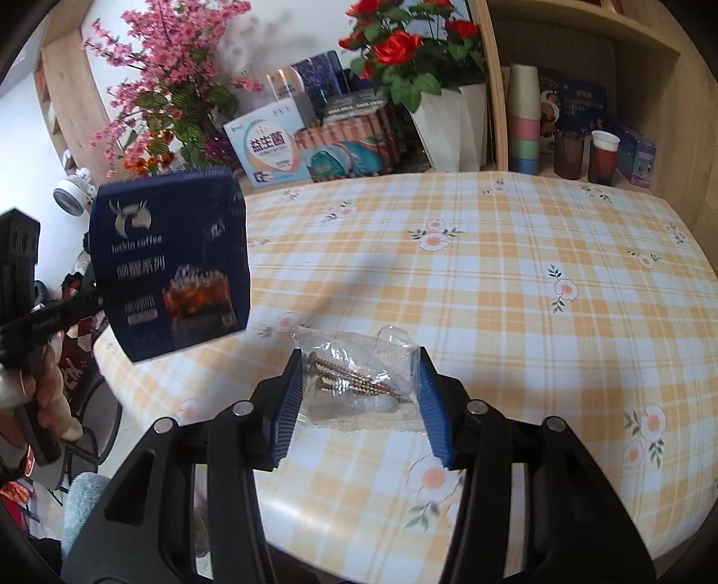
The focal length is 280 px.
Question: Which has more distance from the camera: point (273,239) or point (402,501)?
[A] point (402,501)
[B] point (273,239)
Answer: B

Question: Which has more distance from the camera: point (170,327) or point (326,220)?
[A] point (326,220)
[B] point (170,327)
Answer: A

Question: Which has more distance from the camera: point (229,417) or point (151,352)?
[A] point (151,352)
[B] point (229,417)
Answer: A

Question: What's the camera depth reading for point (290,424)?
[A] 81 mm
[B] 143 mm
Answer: A

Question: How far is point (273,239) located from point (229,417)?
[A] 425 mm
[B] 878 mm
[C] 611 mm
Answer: A

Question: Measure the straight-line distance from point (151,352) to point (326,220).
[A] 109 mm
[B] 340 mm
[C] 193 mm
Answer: B

